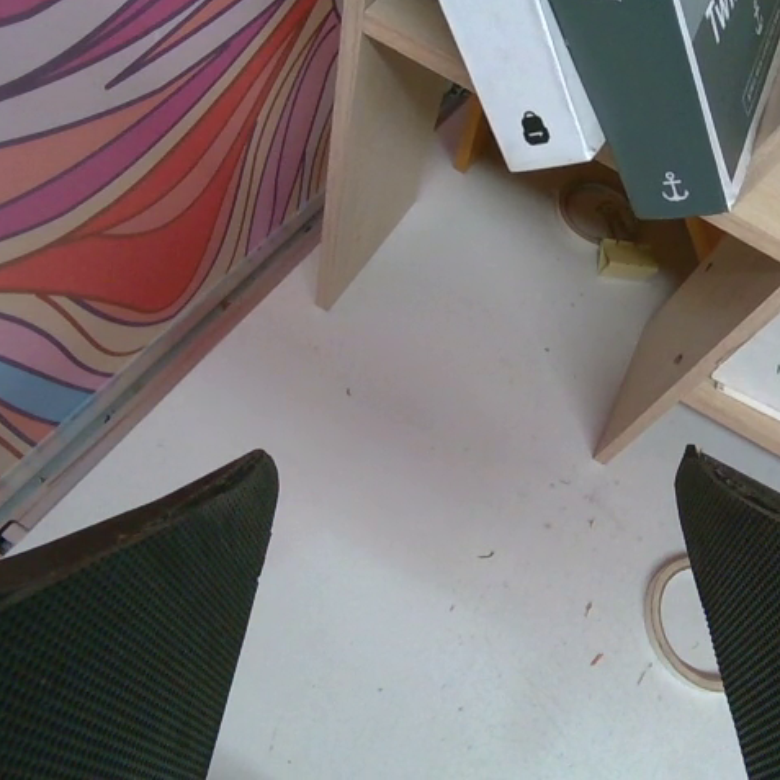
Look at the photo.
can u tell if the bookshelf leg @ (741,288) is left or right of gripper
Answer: Right
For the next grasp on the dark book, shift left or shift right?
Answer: Right
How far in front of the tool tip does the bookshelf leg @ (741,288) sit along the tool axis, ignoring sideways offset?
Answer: 0.201 metres
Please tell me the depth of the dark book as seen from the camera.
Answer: 0.219 metres
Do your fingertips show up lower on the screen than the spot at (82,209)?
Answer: Yes
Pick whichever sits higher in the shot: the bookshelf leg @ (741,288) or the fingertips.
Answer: The bookshelf leg @ (741,288)
